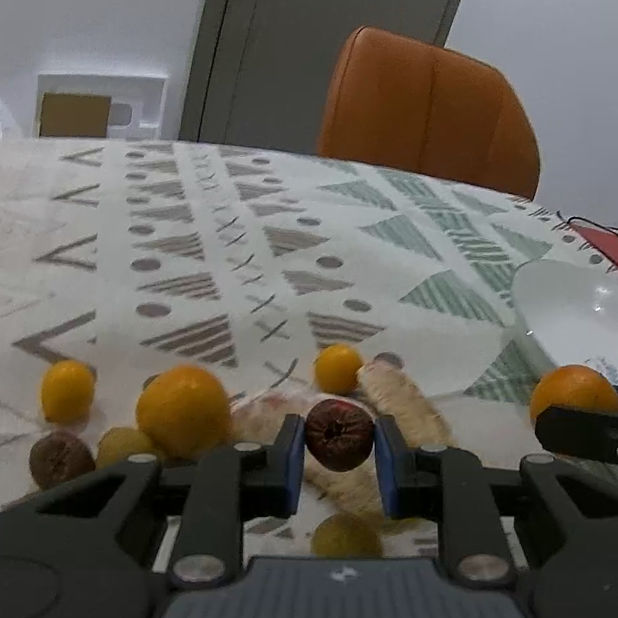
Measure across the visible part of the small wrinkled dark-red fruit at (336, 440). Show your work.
Actual span ~ 2.1 cm
Endpoints: (328, 468), (348, 403)
Span in pixels = sqrt((348 - 328)**2 + (468 - 403)**2) = 68 px
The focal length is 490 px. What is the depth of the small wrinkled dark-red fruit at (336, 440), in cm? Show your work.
Distance = focal length * actual span / span in pixels = 490 * 2.1 / 68 = 15.1 cm
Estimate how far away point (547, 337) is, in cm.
32.8
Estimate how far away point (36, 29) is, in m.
1.124
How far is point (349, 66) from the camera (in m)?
0.661
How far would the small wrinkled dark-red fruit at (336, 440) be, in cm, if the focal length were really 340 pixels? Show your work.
Distance = focal length * actual span / span in pixels = 340 * 2.1 / 68 = 10.5 cm
